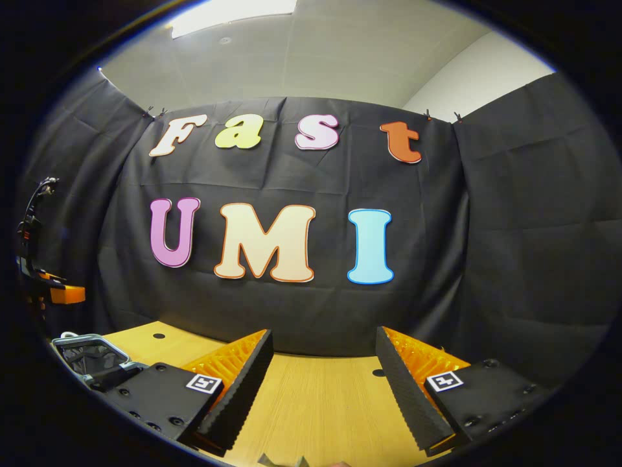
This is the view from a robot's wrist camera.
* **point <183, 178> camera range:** 73.9 cm
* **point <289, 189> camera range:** 75.3 cm
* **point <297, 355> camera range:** 66.1 cm
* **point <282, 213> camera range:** 73.3 cm
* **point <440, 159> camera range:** 78.7 cm
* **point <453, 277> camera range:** 70.9 cm
